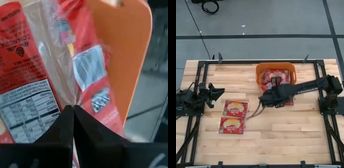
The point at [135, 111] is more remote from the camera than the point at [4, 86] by 125.3 inches.
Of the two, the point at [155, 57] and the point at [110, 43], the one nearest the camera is the point at [110, 43].
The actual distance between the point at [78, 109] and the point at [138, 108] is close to 137.0 inches.
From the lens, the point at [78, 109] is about 3.8 inches away.
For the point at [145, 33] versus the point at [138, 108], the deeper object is the point at [138, 108].
